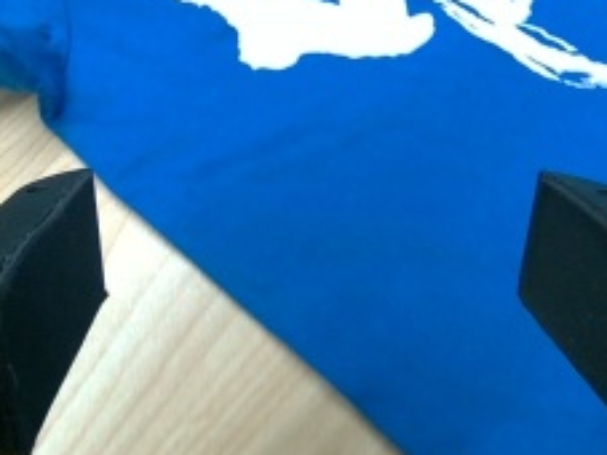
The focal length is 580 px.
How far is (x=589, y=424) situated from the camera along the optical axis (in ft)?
0.56

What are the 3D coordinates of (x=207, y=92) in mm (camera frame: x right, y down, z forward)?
(-37, -51, 216)

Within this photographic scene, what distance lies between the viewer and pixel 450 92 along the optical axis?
212mm

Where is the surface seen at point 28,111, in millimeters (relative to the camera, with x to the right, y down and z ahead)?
(-108, -45, 218)

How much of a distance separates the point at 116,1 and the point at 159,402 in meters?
0.16

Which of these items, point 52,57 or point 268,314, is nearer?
point 268,314

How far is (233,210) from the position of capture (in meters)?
0.20

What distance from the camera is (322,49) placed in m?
0.22

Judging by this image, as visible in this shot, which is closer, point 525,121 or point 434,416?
point 434,416

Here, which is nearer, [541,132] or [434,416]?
[434,416]

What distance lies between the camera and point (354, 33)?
224 millimetres

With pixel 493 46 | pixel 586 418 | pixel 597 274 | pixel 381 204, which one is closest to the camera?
pixel 597 274

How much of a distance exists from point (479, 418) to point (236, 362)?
72 millimetres

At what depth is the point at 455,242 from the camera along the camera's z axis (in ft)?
0.63

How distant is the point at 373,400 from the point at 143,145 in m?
0.12

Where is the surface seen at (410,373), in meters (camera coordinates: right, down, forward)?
(0.031, 0.043, 0.175)

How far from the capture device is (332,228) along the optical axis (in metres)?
0.19

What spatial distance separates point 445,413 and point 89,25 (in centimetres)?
19.7

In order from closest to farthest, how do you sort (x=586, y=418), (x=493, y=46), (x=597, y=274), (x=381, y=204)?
(x=597, y=274), (x=586, y=418), (x=381, y=204), (x=493, y=46)

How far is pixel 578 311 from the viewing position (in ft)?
0.30

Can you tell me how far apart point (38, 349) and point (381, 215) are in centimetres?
13.4

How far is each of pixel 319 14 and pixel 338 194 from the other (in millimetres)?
79

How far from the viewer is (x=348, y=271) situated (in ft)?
0.62
